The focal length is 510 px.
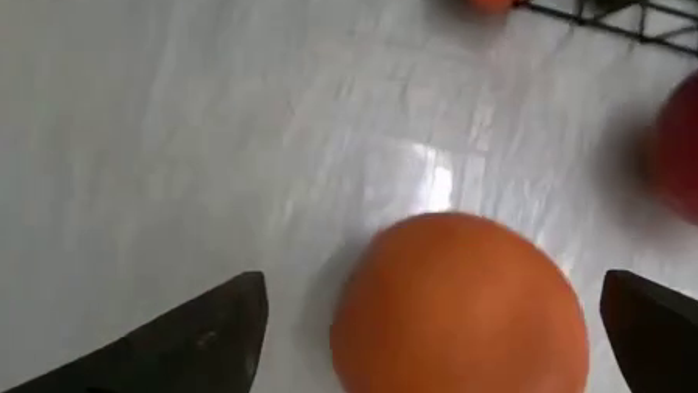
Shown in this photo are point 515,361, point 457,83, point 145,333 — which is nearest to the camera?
point 145,333

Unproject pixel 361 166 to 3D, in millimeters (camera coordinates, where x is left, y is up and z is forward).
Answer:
(-5, 11, 198)

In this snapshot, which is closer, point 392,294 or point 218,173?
point 392,294

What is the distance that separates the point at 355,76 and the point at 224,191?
0.221ft

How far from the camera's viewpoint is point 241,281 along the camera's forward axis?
101 millimetres

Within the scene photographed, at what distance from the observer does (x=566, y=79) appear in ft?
0.694

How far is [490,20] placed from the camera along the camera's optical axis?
21.1cm

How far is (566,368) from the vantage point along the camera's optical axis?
131 mm

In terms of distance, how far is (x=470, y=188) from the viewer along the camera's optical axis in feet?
0.658

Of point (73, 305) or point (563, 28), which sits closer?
point (73, 305)

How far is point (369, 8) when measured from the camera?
0.207 m

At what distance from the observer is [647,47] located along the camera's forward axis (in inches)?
8.58

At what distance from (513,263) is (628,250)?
10.3cm

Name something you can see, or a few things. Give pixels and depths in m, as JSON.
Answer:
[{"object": "orange fruit", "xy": [460, 334], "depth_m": 0.128}]

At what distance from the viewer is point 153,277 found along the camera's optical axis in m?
0.185

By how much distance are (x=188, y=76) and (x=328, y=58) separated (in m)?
0.053

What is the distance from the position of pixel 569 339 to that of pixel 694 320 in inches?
2.42

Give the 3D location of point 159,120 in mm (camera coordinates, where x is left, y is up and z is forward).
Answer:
(69, 28, 192)
